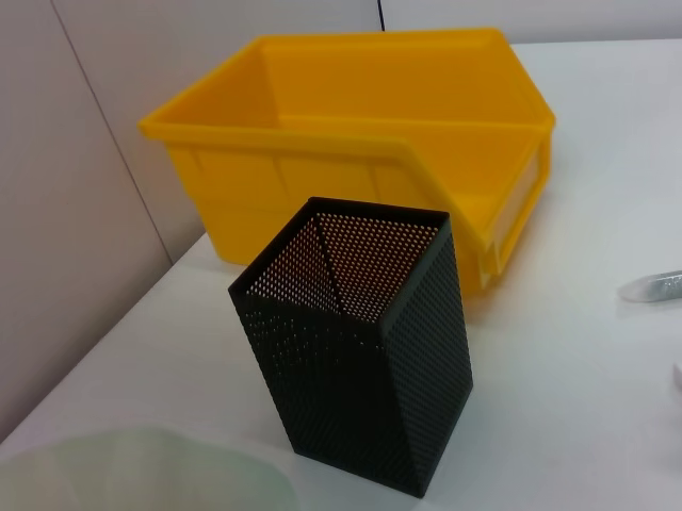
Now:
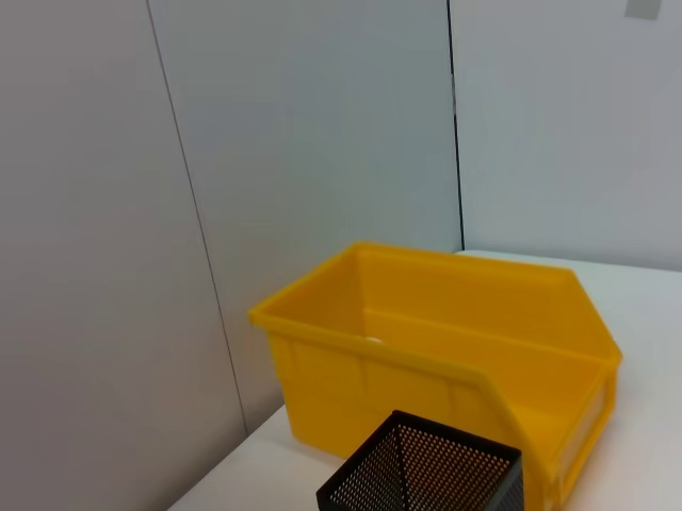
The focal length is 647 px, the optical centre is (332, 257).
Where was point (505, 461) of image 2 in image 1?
[433, 229]
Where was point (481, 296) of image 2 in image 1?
[402, 77]
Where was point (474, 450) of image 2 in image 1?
[400, 224]
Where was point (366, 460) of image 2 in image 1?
[283, 252]
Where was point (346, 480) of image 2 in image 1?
[263, 274]
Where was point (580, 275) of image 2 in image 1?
hidden
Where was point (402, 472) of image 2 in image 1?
[328, 263]
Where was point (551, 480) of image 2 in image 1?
[486, 249]
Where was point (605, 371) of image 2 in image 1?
[538, 136]
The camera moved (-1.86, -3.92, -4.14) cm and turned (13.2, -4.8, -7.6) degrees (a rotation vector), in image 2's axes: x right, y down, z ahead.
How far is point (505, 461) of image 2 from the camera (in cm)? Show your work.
Match in image 1: (433, 229)
Lens distortion: small
Without the rotation = (433, 229) rotated by (-13.2, 4.8, 7.6) degrees = (485, 398)
Disparity in y = 398 - 461 = -63 px
Pixels from centre = 398 - 257 = 141 px
Depth = (focal length * move down - pixels from centre * move ahead) / disparity = (647 * (-3.92) - 141 * (-4.14)) / (-63) = (-2536.24 - (-583.74)) / (-63) = -1952.5 / (-63) = 31.0 cm
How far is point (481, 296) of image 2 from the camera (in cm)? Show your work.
Match in image 1: (402, 77)
Lens distortion: small
Without the rotation = (402, 77) rotated by (-13.2, 4.8, 7.6) degrees = (467, 243)
Disparity in y = 243 - 296 = -53 px
Pixels from centre = 243 - 257 = -14 px
Depth = (focal length * move down - pixels from centre * move ahead) / disparity = (647 * (-3.92) - (-14) * (-4.14)) / (-53) = (-2536.24 - 57.96) / (-53) = -2594.2 / (-53) = 48.9 cm
